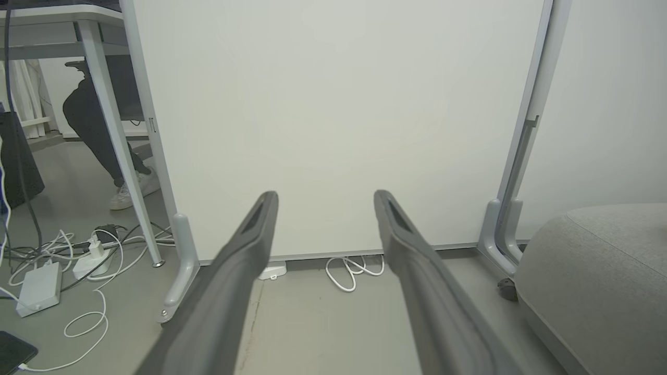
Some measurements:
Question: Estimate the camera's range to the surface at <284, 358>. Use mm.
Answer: about 580 mm

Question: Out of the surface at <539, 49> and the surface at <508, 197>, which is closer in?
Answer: the surface at <539, 49>

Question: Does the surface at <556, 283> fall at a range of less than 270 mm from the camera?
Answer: no

